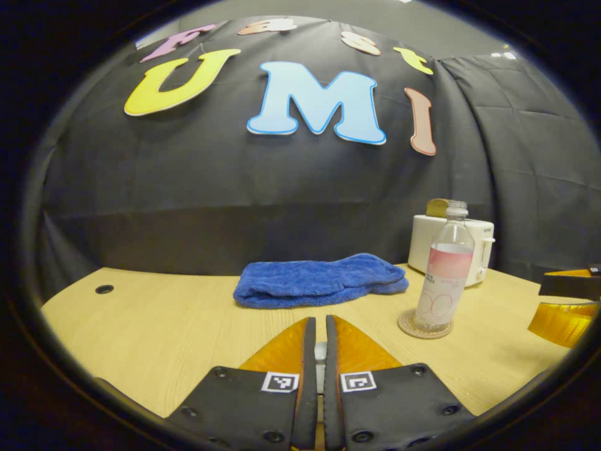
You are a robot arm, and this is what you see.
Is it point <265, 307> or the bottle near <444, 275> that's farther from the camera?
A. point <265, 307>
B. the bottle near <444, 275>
A.

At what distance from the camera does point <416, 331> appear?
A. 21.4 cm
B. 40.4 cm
A.

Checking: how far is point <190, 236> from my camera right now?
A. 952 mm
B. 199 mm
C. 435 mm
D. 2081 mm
C.

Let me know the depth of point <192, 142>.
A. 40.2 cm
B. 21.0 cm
A.

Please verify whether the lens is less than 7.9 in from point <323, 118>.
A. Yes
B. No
B.

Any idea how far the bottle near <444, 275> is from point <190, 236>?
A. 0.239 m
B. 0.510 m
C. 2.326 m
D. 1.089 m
B.

